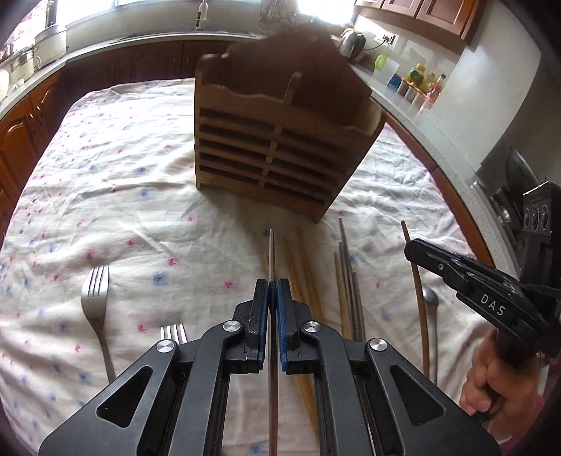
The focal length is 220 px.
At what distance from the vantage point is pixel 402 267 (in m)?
0.234

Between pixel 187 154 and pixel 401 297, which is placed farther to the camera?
pixel 187 154

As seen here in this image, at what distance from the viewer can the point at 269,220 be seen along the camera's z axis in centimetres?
22.1

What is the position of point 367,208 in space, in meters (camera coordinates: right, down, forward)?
(0.134, -0.029, 0.273)

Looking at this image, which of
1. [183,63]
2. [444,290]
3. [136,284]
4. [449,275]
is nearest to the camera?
[449,275]

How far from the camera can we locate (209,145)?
0.177 m

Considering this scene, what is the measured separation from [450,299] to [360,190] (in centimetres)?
21.9

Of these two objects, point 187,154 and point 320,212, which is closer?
point 320,212

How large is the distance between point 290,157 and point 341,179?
5.0 cm

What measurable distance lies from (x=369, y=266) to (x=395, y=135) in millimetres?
444

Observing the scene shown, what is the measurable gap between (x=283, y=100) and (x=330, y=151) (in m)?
0.057

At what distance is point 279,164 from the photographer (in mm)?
185

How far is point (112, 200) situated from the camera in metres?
0.187

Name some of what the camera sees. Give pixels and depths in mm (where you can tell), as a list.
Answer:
- slatted wooden utensil holder [274, 151]: 173 mm
- thin metal chopstick [272, 256]
- spoon [430, 298]: 212 mm

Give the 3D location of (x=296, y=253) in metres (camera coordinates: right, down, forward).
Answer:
(0.025, 0.022, 0.209)

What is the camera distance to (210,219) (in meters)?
0.206

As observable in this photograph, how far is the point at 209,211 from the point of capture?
0.210 m

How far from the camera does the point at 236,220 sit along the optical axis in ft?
0.693
